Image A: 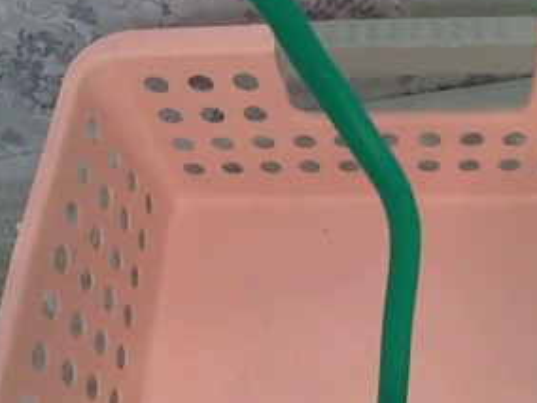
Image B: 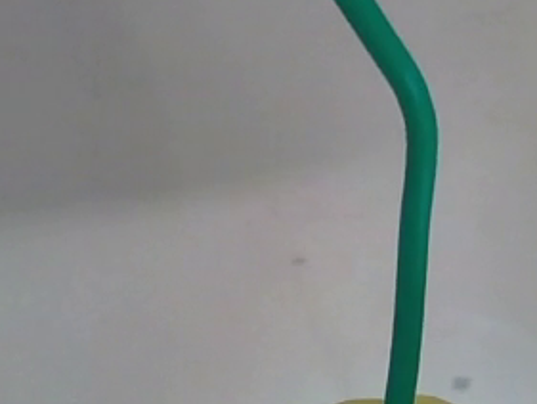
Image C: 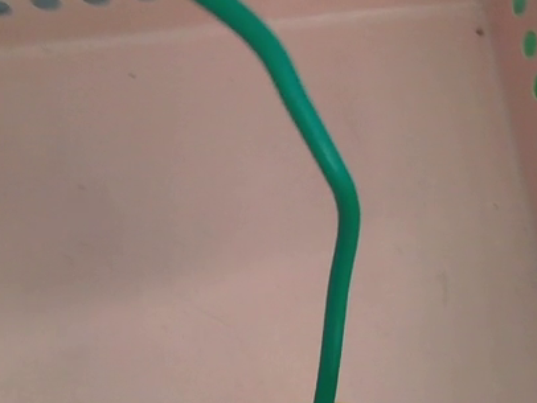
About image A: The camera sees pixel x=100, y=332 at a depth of two hundred forty-four millimetres.
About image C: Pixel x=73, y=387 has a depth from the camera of one hundred fifty-nine millimetres.
